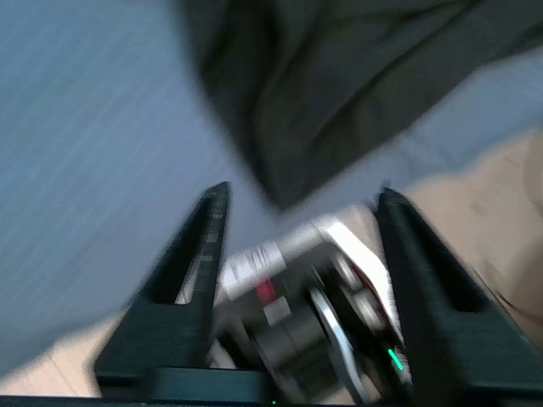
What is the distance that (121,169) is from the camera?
0.18 m

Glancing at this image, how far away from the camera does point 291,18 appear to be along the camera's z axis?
0.521ft

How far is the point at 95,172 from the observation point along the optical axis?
18.2 cm

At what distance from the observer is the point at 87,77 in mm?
169

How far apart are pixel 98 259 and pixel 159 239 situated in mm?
33

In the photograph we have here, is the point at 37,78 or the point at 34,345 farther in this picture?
the point at 34,345

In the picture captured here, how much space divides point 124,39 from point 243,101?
61 millimetres

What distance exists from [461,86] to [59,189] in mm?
241

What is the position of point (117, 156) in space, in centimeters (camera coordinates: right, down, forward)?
(-7.6, -2.3, 18.2)

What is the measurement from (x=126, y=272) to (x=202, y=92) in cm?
10.7

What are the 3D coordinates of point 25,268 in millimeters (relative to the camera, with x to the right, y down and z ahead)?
(-124, 33, 184)

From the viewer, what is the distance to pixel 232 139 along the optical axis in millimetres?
195

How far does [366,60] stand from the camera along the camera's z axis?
0.18 m

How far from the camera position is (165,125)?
0.18 metres

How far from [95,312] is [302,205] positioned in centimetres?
13.5

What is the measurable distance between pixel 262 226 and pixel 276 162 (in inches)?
1.87

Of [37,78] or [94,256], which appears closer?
[37,78]

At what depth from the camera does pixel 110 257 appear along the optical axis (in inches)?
7.81

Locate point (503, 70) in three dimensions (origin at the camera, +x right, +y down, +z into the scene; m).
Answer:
(0.152, -0.087, 0.240)

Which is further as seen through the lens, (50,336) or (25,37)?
(50,336)

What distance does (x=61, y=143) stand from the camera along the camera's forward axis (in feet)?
0.57
